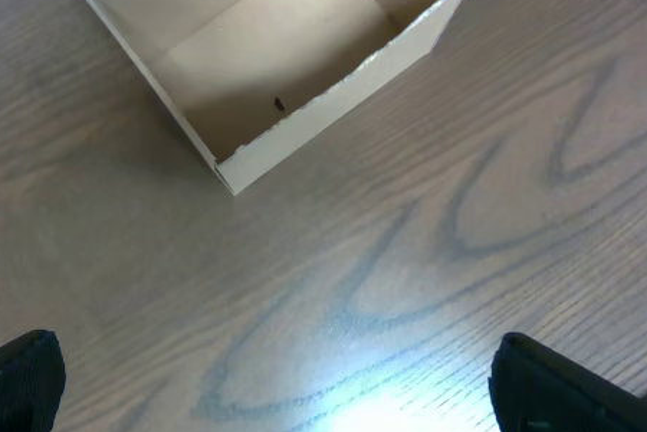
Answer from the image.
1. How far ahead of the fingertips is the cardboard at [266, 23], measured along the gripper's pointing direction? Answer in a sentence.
Measured along the approach axis, the fingertips are short of the cardboard at [266, 23] by 33.0 cm.
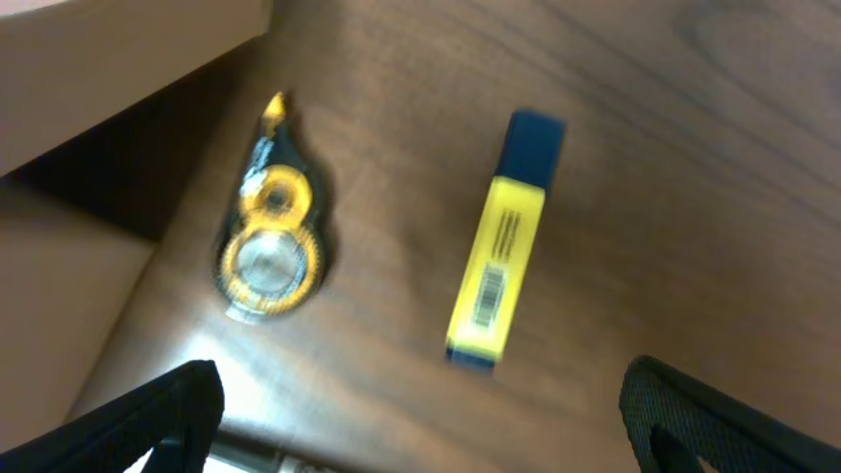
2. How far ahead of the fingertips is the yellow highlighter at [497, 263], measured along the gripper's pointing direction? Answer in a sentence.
Measured along the approach axis, the fingertips are short of the yellow highlighter at [497, 263] by 9.4 cm.
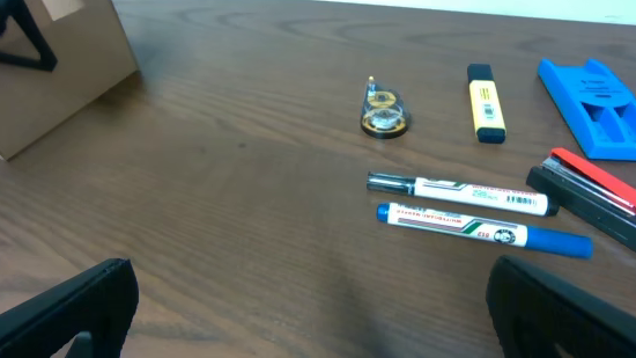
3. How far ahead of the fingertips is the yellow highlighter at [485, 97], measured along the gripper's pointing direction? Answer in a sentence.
Measured along the approach axis, the fingertips are short of the yellow highlighter at [485, 97] by 28.4 cm.
